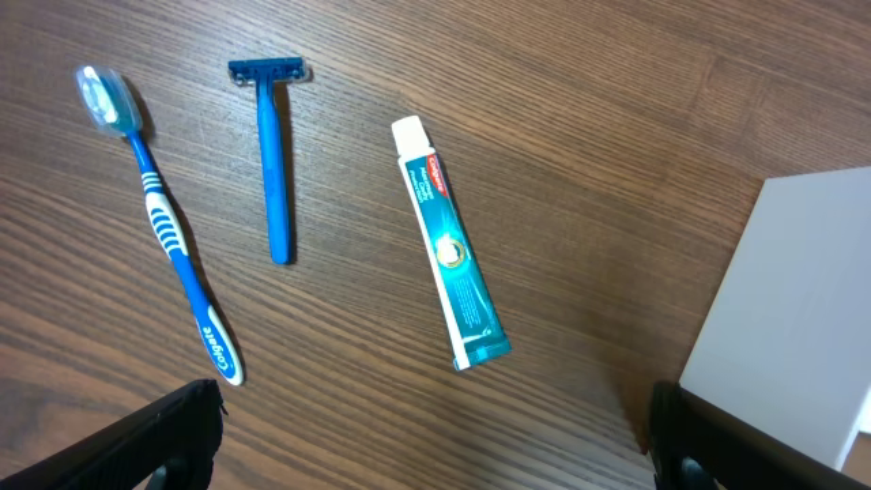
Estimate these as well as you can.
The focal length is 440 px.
In this wrist-cam shot, is the toothpaste tube at (x=479, y=340) on the left or the right side of the fingers?
right
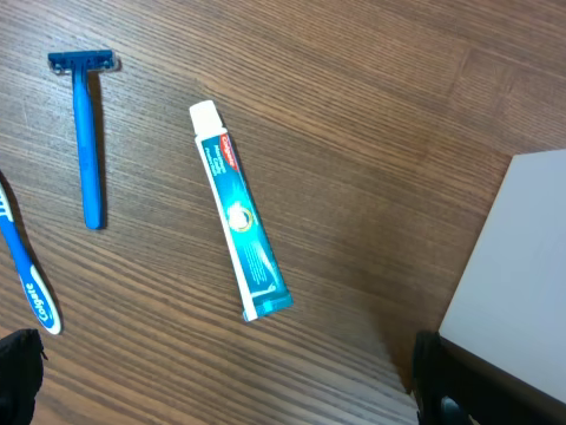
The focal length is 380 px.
In this wrist-cam shot, is the toothpaste tube at (x=265, y=295) on the left or the right side of the fingers?
right
